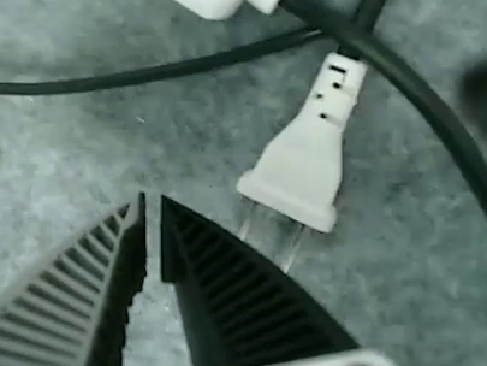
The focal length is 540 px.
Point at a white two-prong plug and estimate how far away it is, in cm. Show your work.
Location: (296, 179)
Endpoints: (281, 213), (353, 60)
Size in pixels = √((353 − 281)² + (213 − 60)²) = 169 px
Real size ≈ 4.1 cm
Distance from the camera = focal length × real size ÷ size in pixels = 540 × 4.1 ÷ 169 = 13.1 cm
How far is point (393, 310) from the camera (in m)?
0.136
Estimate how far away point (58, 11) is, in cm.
14.7
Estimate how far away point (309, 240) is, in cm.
13.9
